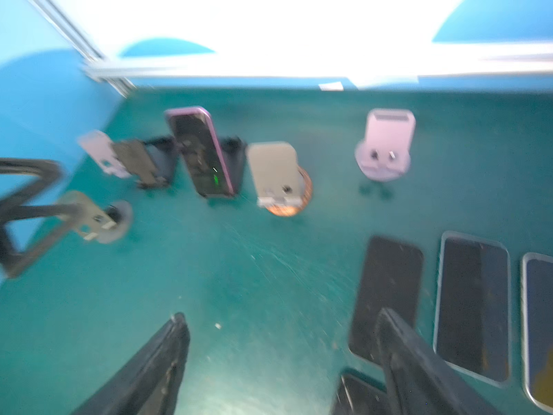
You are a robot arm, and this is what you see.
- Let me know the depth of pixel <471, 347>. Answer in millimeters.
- 277 mm
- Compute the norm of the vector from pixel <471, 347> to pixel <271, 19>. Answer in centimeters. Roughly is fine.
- 54 cm
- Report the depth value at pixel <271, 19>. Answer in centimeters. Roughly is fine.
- 41 cm
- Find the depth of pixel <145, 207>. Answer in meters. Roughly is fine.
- 0.48 m
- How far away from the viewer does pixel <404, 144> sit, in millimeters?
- 322 mm
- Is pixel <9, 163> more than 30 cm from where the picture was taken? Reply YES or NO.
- NO
